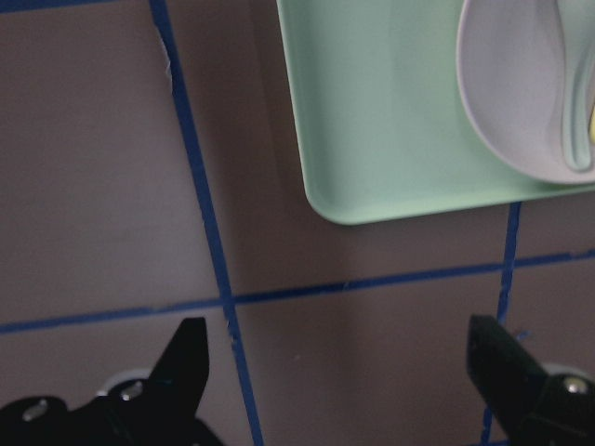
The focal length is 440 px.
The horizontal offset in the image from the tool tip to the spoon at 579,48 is 17 cm right.
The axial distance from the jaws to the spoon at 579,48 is 16 cm.
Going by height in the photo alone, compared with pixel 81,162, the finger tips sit lower.
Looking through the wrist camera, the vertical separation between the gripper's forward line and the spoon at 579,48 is 12 cm up.
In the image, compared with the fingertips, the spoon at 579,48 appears higher.
